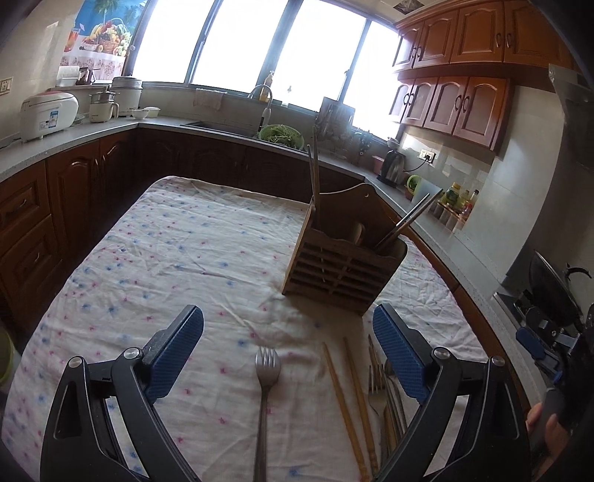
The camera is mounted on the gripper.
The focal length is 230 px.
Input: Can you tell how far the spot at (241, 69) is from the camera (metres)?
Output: 1.49m
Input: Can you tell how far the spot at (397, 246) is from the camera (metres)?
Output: 0.30m
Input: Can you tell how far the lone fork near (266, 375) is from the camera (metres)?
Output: 0.21m
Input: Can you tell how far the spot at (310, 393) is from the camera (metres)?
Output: 0.21m
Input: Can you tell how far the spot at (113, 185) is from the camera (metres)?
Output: 0.99m
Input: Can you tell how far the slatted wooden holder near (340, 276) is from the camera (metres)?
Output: 0.32m
